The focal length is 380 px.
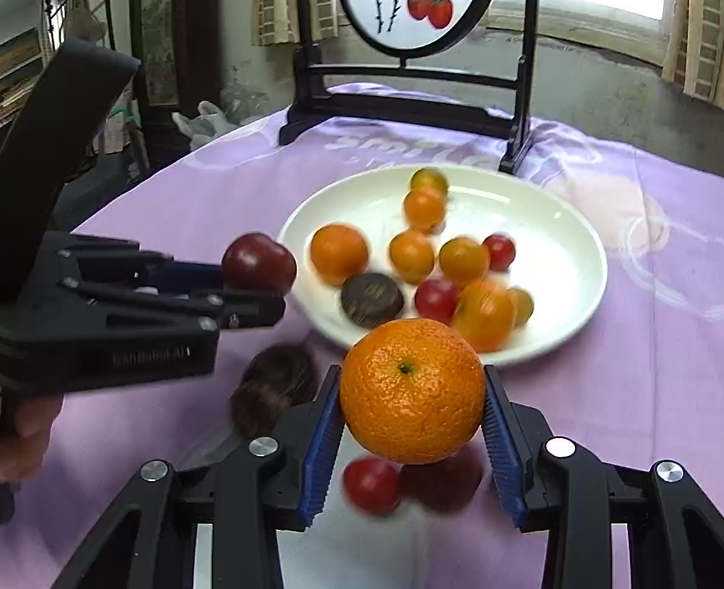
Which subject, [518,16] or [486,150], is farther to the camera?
[518,16]

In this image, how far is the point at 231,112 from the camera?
1428 millimetres

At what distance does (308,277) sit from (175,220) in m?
0.22

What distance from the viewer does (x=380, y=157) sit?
0.45 meters

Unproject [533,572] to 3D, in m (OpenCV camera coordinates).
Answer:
(0.076, 0.137, 0.133)

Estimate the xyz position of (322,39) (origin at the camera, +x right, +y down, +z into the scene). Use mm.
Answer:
(-166, -881, 1108)

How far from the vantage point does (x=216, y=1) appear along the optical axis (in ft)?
3.78

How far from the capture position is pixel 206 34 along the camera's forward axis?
3.971 feet

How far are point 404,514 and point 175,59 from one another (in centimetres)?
171.0

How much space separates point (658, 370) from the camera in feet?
0.65

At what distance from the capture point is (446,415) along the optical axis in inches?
3.67

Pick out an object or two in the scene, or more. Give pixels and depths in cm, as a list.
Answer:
- white plate [572, 254]: 27.6 cm

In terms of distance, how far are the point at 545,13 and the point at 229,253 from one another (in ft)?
3.49

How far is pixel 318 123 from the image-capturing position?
596 millimetres

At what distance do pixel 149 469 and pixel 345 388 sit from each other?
2.30 inches

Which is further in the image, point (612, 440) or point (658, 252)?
point (658, 252)

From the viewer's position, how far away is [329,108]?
55.2 centimetres

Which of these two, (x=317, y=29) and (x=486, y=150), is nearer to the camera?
(x=486, y=150)
